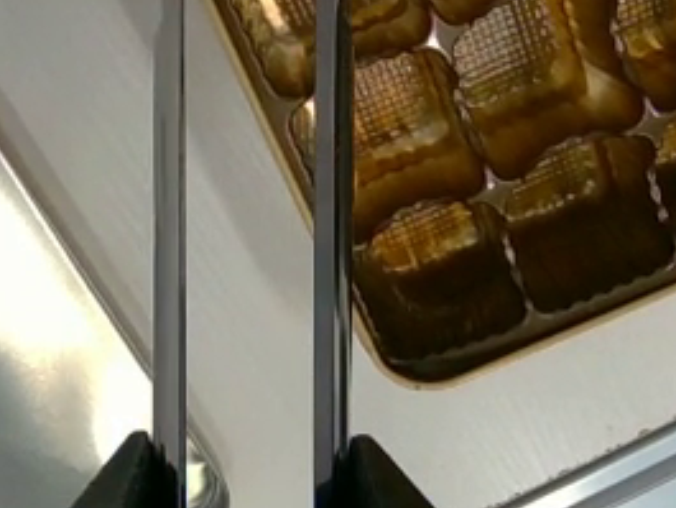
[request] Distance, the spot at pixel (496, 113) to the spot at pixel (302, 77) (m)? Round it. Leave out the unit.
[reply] 0.05
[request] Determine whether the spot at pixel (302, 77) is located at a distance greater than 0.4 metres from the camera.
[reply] No.
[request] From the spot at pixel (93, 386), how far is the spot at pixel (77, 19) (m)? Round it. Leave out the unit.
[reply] 0.12
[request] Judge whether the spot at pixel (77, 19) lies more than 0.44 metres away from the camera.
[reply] No.
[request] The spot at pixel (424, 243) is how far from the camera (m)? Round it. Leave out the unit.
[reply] 0.32
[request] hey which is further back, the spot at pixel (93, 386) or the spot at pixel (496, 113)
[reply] spot at pixel (93, 386)
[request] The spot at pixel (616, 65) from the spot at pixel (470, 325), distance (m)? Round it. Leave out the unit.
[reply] 0.08
